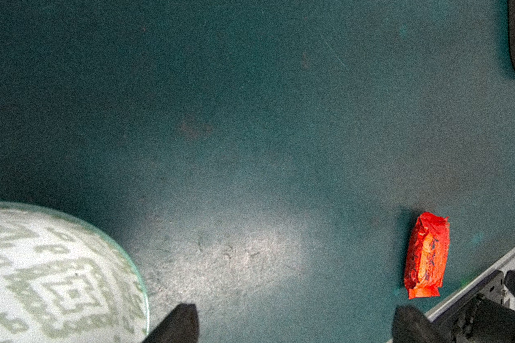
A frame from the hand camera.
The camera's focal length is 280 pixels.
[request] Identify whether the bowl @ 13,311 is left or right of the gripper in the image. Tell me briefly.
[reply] The answer is left.
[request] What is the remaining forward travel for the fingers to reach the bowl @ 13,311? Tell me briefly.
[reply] Something like 0.033 meters.
